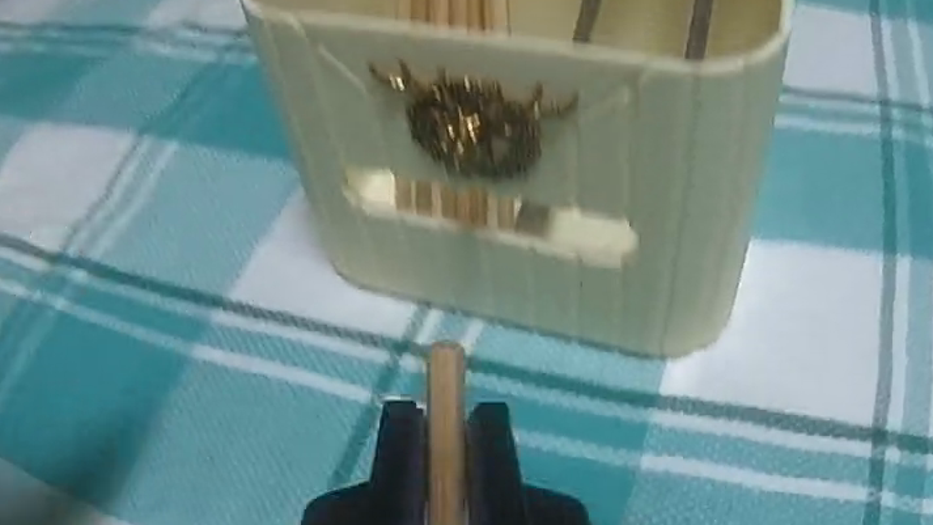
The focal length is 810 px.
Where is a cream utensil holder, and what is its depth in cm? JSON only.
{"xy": [631, 235], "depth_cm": 23.7}
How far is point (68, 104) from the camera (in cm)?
41.8
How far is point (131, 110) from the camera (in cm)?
40.3
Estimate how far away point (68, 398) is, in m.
0.284
